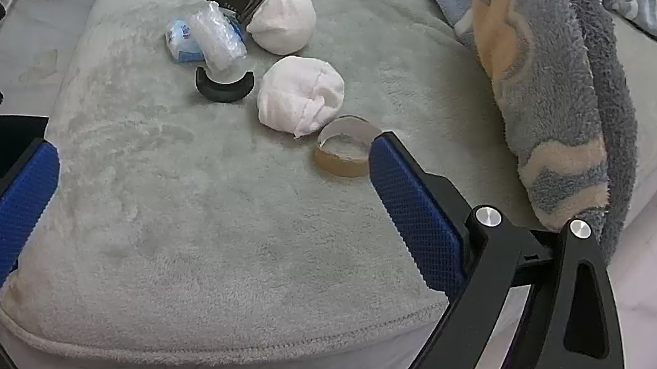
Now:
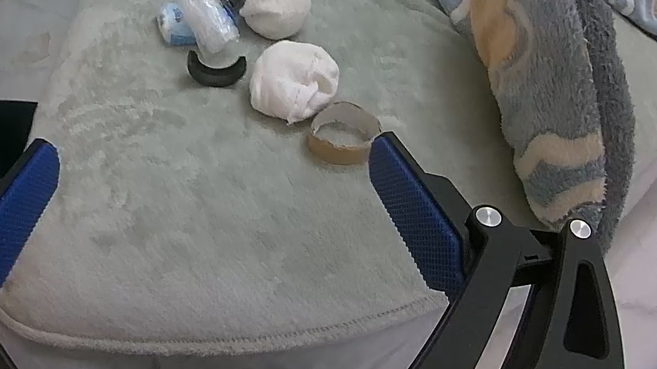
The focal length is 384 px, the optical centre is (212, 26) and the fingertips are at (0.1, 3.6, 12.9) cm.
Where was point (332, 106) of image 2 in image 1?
[338, 120]
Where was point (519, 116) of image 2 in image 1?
[522, 124]
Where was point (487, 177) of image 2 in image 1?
[491, 183]
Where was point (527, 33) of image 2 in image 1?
[528, 43]
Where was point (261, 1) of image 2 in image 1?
[267, 18]
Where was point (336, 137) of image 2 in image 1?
[342, 149]
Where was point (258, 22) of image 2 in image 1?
[264, 38]
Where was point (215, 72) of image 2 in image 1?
[223, 88]
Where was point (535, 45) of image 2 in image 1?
[536, 54]
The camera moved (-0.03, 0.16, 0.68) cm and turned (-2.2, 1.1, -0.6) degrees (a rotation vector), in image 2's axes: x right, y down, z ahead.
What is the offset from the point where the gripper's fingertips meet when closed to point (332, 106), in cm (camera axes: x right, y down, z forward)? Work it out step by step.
Same point in image 1: (338, 120)
Lens distortion: small
With the camera's turn undone = (338, 120) rotated by (2.2, -1.1, 0.6) degrees = (328, 105)
Parallax in x = 328 − 332 = -4 px, too small to triangulate
Depth by eye ≈ 28.0 cm
Right of the camera ≈ 9.2 cm
Down from the camera ≈ 6.1 cm
From the fingertips = (right, down, depth) − fingertips = (9.2, 6.1, 28.0) − (0.1, 3.6, 12.9) = (9.1, 2.5, 15.1) cm
If I closed now, would that point be between the fingertips? no
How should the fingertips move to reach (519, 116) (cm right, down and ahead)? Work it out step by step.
Same point in image 1: (522, 124)
Lens distortion: too large to triangulate
Depth by eye ≈ 21.1 cm
Right of the camera ≈ 22.8 cm
Down from the camera ≈ 6.6 cm
From the fingertips = (right, down, depth) − fingertips = (22.8, 6.6, 21.1) − (0.1, 3.6, 12.9) = (22.7, 3.0, 8.2) cm
If I closed now, would that point be between the fingertips? no
